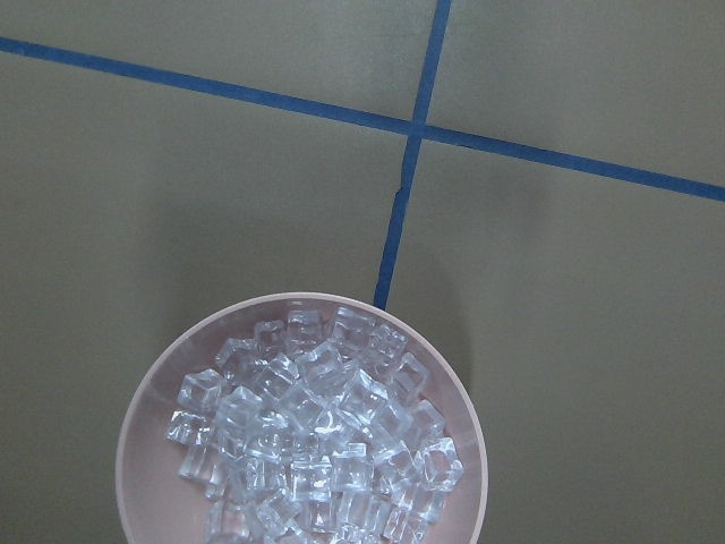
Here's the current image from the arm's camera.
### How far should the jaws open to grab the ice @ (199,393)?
24 millimeters

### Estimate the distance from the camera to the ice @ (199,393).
326 millimeters

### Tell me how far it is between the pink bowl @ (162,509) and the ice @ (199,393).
71 millimeters

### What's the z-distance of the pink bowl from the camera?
316 millimeters

